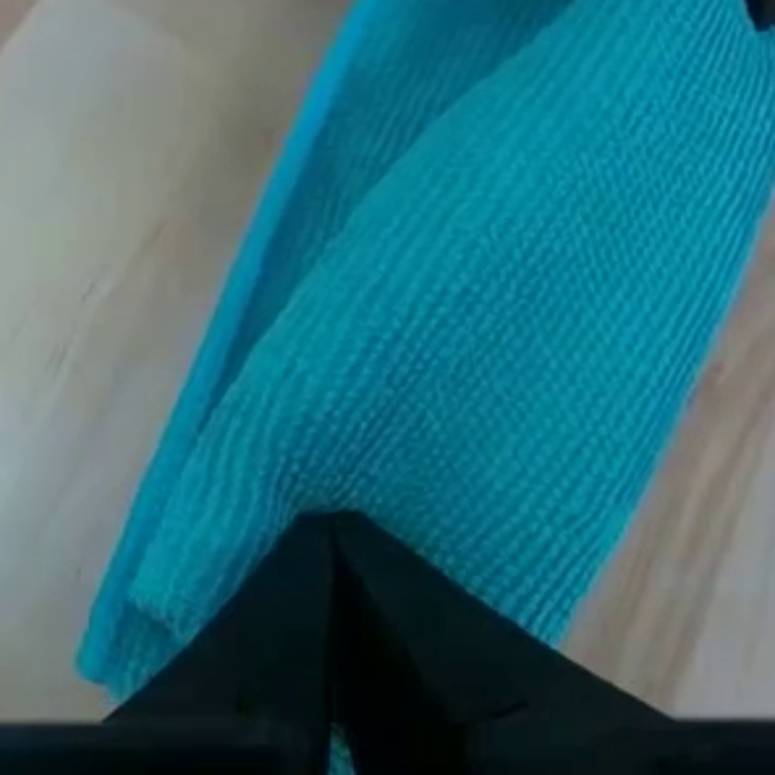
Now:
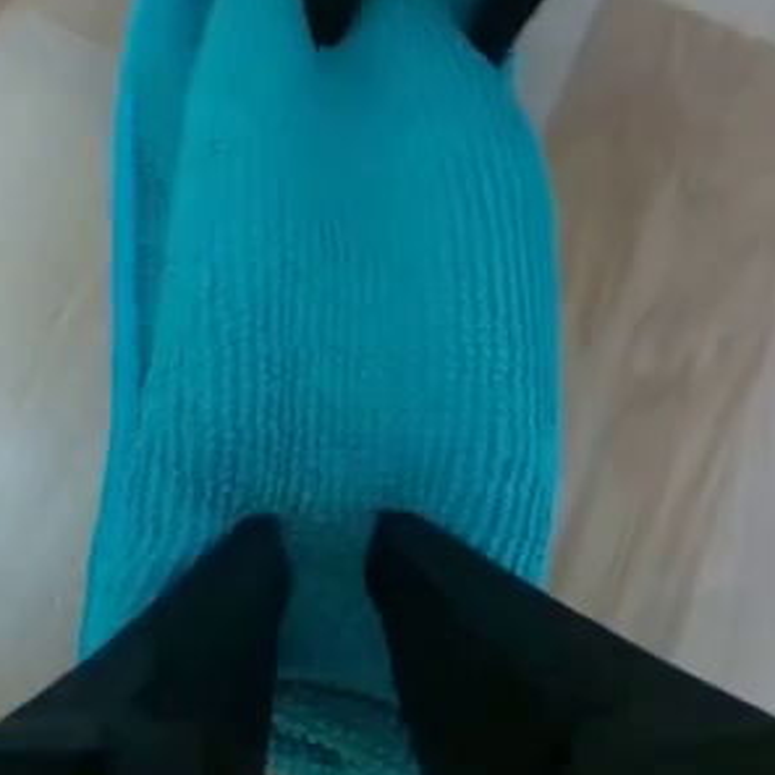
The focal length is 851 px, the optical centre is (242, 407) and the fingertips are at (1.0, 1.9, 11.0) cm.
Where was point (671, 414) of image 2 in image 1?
[701, 413]
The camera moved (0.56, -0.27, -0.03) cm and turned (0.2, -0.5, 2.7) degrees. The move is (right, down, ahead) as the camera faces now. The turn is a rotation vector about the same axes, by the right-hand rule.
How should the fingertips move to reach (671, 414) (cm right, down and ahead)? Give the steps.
In image 1: (701, 413)
Lens distortion: small
Corrected for the turn = (701, 413) rotated by (-0.2, 0.5, -2.7) degrees = (710, 394)
Shift in x = 710 − 671 = 39 px
Pixels from centre = 710 − 242 = 468 px
Depth = (focal length × move right − pixels from centre × move ahead) / shift = (851 × 0.56 − 468 × (-0.03)) / 39 = (476.56 − (-14.04)) / 39 = 490.6 / 39 = 12.6 cm
Right of the camera = (x − centre x) × depth / focal length = (671 − 242) × 12.6 / 851 = 6.4 cm
Down from the camera = (y − centre y) × depth / focal length = (414 − 407) × 12.6 / 851 = 0.1 cm
Offset = (right, down, depth) − fingertips = (6.4, 0.1, 12.6) − (1.0, 1.9, 11.0) = (5.4, -1.8, 1.6) cm
Would closing now pinch that exact spot? no
